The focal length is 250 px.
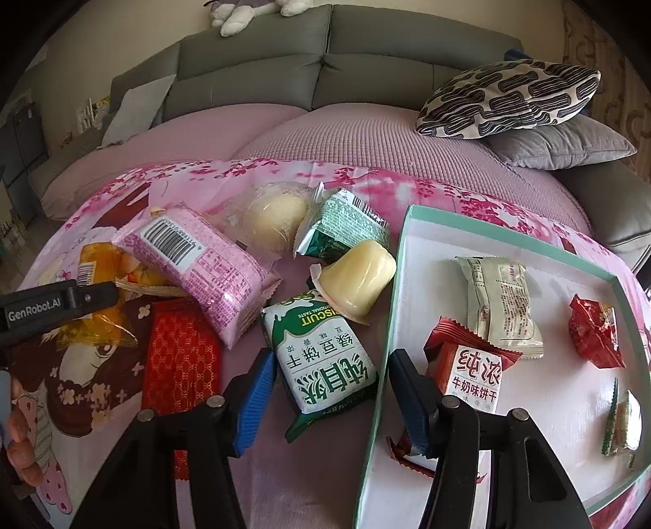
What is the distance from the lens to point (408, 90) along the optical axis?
59.5 centimetres

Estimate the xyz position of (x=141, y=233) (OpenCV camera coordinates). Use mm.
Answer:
(-108, -31, 112)

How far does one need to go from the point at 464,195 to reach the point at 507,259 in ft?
0.417

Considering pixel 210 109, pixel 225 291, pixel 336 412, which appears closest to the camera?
pixel 336 412

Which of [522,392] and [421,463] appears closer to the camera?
[421,463]

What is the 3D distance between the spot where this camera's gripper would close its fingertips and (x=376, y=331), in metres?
0.035

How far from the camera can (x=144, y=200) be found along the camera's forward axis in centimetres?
24.6

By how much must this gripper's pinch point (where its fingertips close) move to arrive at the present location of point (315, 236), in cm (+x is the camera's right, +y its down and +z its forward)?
(-1.0, -6.8, 2.3)

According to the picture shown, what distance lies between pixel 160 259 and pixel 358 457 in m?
0.147

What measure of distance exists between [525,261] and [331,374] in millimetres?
209

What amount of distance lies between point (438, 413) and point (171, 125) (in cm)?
102.1

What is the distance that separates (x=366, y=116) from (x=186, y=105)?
2.807 ft

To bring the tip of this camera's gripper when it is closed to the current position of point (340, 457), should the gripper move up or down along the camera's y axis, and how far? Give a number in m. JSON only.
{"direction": "down", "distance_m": 0.048}

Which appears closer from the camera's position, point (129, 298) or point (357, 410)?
point (357, 410)

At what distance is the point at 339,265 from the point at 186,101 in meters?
1.168

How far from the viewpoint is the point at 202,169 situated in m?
0.304

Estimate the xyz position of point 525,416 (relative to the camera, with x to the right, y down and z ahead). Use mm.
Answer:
(66, 44, 57)

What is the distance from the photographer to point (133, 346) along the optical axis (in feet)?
0.447

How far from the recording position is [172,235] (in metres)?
0.120

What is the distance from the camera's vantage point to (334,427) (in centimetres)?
11.4

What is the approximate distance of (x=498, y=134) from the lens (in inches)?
13.12

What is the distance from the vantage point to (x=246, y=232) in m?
0.167

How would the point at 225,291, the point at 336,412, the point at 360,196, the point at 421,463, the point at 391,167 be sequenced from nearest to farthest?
the point at 421,463
the point at 336,412
the point at 225,291
the point at 360,196
the point at 391,167

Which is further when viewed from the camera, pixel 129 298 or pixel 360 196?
pixel 360 196

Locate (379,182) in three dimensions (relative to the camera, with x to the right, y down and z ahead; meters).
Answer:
(0.055, -0.119, 0.262)

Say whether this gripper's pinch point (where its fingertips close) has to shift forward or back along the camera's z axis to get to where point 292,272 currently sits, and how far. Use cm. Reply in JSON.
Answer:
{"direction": "forward", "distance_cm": 4.8}

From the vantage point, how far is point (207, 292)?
123 mm
